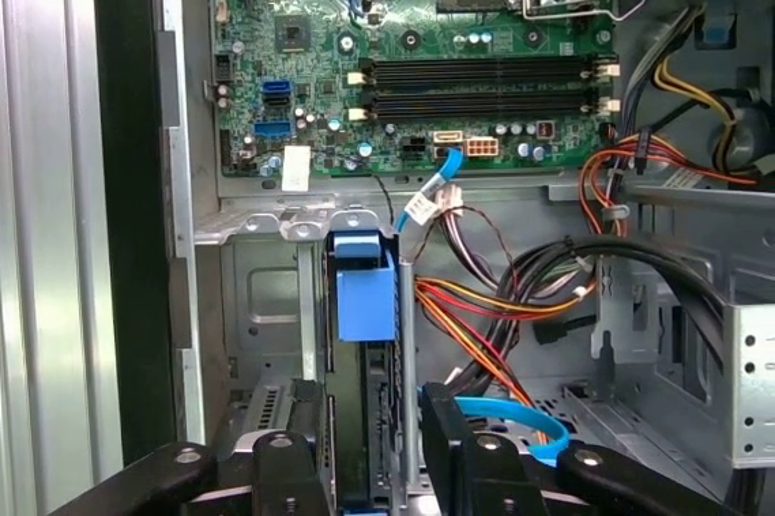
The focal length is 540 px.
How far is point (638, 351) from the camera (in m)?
0.30
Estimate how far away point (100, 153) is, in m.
0.35
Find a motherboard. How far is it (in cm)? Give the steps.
Location: (376, 42)
Endpoints: (214, 20), (608, 14)
Apparent size = √((608 − 214)² + (20 − 14)²) = 394 px
Actual size ≈ 23.8 cm
Distance from the camera = focal length × actual size ÷ apparent size = 540 × 23.8 ÷ 394 = 32.6 cm
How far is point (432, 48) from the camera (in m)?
0.33
